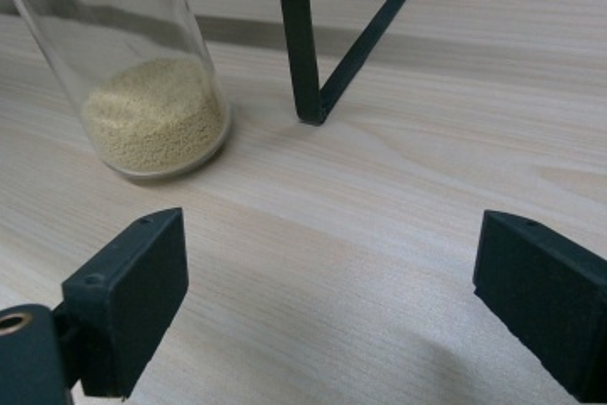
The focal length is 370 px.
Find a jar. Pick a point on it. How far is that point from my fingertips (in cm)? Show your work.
Where the fingertips would meet: at (324, 230), depth: about 11.2 cm
Jar: at (123, 49), depth: about 9.8 cm
Ahead = object depth - fingertip depth = 9.8 - 11.2 = -1.4 cm
Right of the fingertips: about -5.5 cm
Down from the fingertips: about -5.0 cm
Straight-line distance = sqrt(ahead^2 + right^2 + down^2) = sqrt((-1.4)^2 + (-5.5)^2 + (-5.0)^2) = 7.6 cm
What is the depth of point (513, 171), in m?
0.116
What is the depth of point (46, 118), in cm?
17.1
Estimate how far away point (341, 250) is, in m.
0.103
